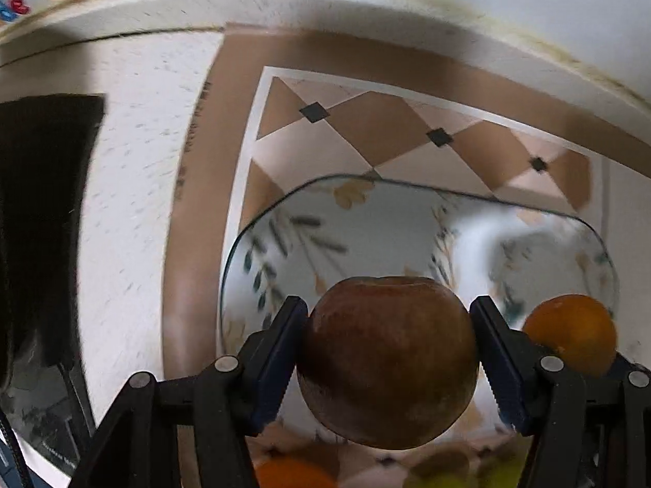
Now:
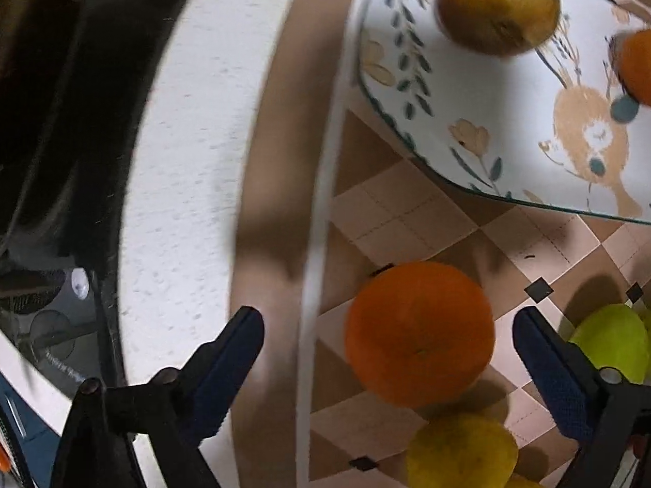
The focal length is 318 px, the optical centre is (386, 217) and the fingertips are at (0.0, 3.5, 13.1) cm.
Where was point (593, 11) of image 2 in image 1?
[491, 220]
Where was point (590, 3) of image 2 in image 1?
[489, 217]
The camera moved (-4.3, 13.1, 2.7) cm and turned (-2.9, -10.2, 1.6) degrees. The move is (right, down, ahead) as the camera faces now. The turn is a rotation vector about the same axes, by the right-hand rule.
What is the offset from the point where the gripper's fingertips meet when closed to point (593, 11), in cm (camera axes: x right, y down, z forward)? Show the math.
In image 1: (491, 220)
Lens distortion: too large to triangulate
Depth ≈ 14.8 cm
Right of the camera ≈ 14.2 cm
Down from the camera ≈ -14.2 cm
Offset = (right, down, depth) - fingertips = (14.2, -14.2, 14.8) - (0.0, 3.5, 13.1) = (14.2, -17.7, 1.7) cm
Would closing now pinch that exact spot? no
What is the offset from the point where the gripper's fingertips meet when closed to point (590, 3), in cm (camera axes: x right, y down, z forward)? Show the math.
In image 1: (489, 217)
Lens distortion: too large to triangulate
Depth ≈ 14.5 cm
Right of the camera ≈ 13.9 cm
Down from the camera ≈ -14.6 cm
Offset = (right, down, depth) - fingertips = (13.9, -14.6, 14.5) - (0.0, 3.5, 13.1) = (13.9, -18.1, 1.4) cm
Would closing now pinch that exact spot? no
